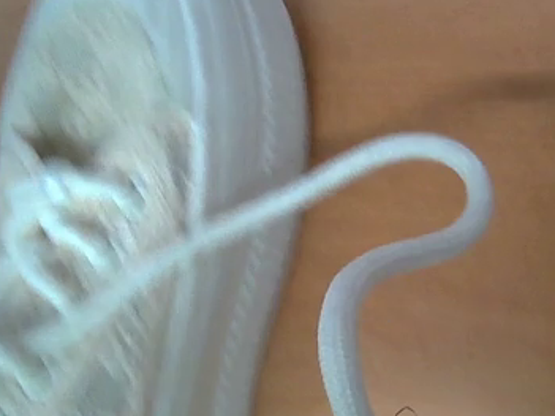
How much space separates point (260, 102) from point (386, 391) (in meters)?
0.088

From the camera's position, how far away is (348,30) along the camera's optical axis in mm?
193

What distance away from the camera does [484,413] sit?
15.2 centimetres

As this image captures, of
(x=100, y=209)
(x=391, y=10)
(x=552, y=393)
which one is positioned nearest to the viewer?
(x=552, y=393)

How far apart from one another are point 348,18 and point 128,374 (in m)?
0.121

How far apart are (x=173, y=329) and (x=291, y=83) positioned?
3.06 inches

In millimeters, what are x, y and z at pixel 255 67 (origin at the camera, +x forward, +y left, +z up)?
(176, 6, 39)

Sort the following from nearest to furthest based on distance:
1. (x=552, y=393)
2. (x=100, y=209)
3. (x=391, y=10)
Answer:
(x=552, y=393) → (x=100, y=209) → (x=391, y=10)

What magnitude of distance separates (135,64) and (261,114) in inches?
1.43

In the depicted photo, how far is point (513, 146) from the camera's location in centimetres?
15.8

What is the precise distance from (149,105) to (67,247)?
4.3cm

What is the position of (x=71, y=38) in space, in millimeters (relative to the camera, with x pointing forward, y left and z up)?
(190, 58, 48)

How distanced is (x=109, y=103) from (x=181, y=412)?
91 mm

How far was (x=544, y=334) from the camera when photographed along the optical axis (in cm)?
14.7

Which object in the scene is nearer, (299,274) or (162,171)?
(162,171)

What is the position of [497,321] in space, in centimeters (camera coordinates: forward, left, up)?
(15.4, -5.7, -3.0)

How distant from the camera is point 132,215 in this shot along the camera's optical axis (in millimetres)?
161

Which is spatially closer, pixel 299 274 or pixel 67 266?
pixel 67 266

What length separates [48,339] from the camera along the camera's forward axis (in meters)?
0.154

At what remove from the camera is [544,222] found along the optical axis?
151mm

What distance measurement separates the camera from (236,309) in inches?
7.00

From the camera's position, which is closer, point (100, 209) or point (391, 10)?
point (100, 209)

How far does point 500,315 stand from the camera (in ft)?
0.504
